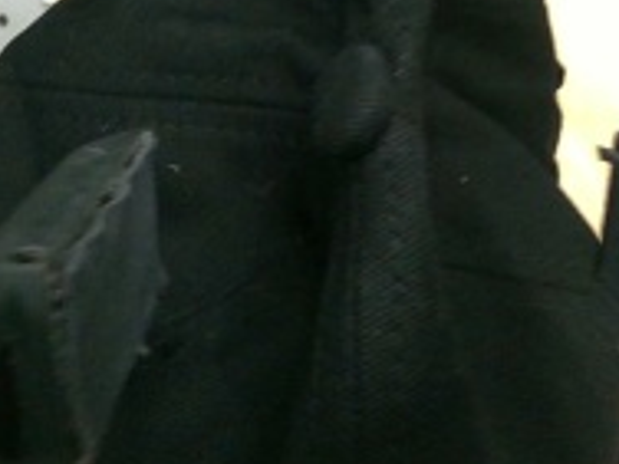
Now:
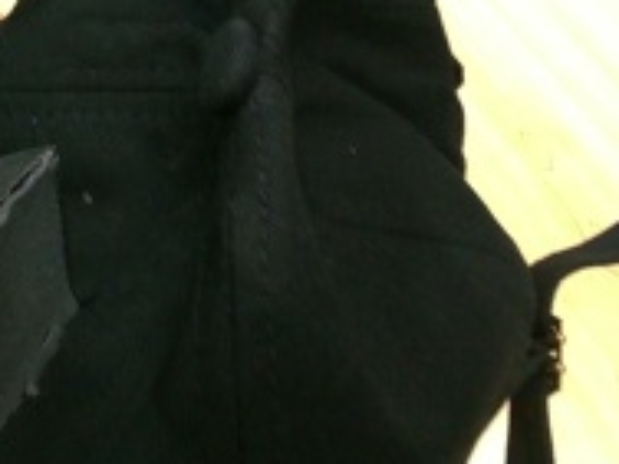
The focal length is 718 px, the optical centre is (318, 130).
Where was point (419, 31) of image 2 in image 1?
[535, 37]
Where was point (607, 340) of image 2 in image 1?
out of view
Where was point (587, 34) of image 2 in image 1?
out of view
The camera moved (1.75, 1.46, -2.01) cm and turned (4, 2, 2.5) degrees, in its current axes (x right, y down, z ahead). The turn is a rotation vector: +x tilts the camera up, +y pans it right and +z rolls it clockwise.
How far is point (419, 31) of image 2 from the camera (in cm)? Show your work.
In image 1: (535, 37)
Lens distortion: small
Corrected for the turn = (535, 37) rotated by (-4, -2, -2.5) degrees = (503, 80)
Disparity in x = 503 - 419 = 84 px
Pixels from centre = 503 - 318 = 185 px
Depth = (focal length × move right - pixels from centre × move ahead) / disparity = (718 × 1.75 - 185 × (-2.01)) / 84 = (1256.5 - (-371.85)) / 84 = 1628.35 / 84 = 19.4 cm
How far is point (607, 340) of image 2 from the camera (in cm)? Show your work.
In image 1: out of view, so can't triangulate
Depth ≈ 39.4 cm
